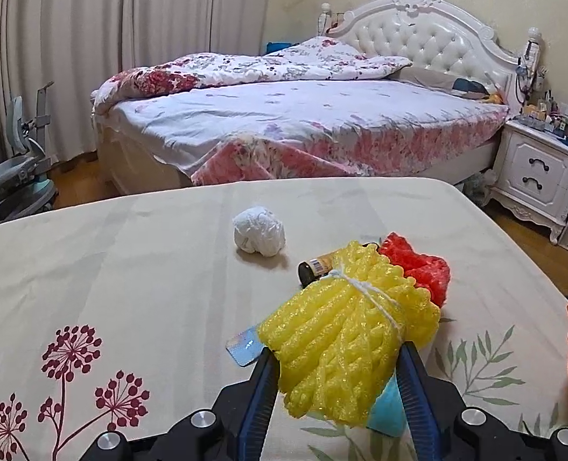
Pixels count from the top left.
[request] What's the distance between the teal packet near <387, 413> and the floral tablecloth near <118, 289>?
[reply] 23.1 cm.
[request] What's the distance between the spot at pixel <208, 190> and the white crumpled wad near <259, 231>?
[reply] 15.6 cm.
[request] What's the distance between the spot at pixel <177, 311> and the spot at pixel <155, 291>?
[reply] 3.4 cm.
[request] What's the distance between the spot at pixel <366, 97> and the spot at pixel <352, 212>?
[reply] 93.2 cm.
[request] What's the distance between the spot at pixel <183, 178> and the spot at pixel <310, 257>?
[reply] 50.1 cm.
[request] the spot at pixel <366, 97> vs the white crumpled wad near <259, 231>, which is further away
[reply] The spot at pixel <366, 97>.
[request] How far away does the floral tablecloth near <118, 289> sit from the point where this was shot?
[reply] 25.7 cm.
